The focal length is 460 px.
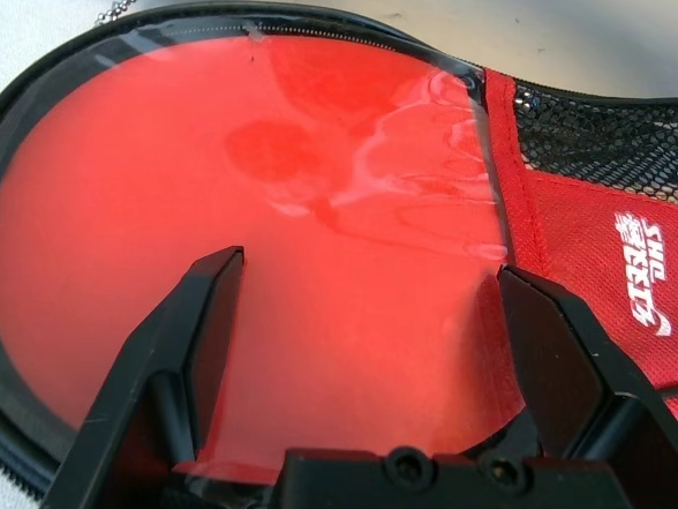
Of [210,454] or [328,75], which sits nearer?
[210,454]

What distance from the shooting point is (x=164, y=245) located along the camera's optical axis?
0.447ft

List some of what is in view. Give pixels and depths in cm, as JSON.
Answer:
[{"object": "ping-pong paddle", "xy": [254, 247], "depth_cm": 13.7}, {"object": "white logo", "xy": [639, 259], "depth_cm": 14.1}]

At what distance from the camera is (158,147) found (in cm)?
15.0

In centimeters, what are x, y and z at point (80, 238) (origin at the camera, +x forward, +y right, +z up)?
(13.3, -7.6, 0.5)

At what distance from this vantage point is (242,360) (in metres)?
0.122

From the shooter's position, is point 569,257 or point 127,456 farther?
point 569,257

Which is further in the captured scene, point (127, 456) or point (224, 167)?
point (224, 167)

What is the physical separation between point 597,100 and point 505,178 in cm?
5.2

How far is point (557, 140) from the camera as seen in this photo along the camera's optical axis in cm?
16.3

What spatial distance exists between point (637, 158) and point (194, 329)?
15.9 cm

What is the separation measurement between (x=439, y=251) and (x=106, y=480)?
0.344 feet

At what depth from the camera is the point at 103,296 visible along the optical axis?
12.6 centimetres

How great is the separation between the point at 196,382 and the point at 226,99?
0.109 meters

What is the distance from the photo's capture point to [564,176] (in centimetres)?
15.5

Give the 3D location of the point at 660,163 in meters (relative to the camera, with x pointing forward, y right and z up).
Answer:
(0.159, 0.112, 0.032)

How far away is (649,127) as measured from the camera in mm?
165

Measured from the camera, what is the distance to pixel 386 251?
0.460 feet
